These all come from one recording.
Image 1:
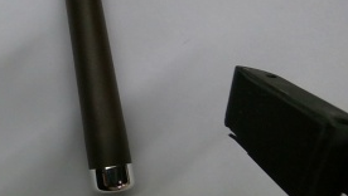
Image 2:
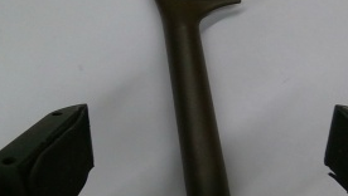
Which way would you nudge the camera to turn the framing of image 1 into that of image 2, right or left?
Left
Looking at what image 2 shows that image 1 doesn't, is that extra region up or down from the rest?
Up
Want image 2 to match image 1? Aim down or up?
Down
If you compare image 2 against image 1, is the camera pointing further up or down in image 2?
Up
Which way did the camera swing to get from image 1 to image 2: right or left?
Left
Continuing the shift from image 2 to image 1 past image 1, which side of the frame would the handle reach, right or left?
Left
